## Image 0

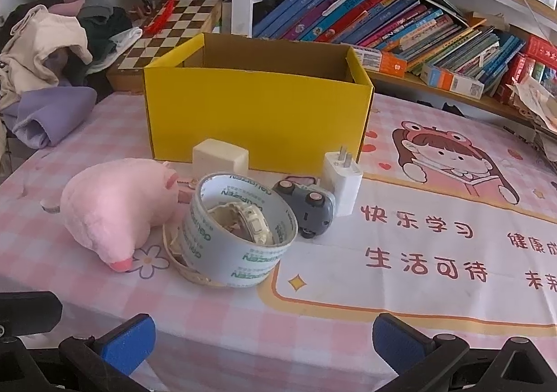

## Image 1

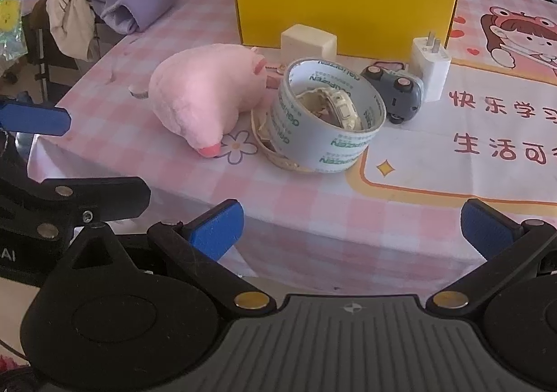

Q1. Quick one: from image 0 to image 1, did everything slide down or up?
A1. up

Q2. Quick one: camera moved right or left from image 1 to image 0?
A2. right

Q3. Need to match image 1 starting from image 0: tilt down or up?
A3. down

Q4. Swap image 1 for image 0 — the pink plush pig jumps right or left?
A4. left

